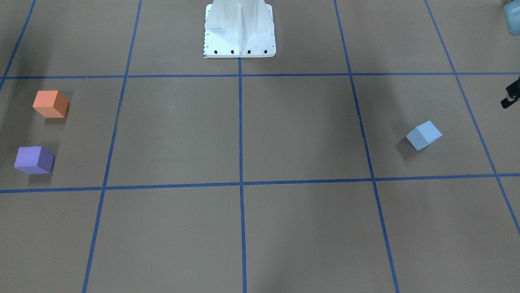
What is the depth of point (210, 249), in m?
0.753
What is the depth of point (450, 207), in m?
0.833
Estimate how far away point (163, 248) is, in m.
0.750
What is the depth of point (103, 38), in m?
1.032
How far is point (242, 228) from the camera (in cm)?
78.0
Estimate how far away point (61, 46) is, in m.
1.009
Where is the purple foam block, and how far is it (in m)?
(33, 160), 0.769 m
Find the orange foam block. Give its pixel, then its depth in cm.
(50, 103), 84.2 cm
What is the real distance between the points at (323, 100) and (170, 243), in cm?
66.1
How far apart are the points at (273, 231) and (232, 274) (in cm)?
15.4
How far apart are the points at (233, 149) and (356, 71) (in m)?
0.537
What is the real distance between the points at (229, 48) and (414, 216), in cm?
81.7
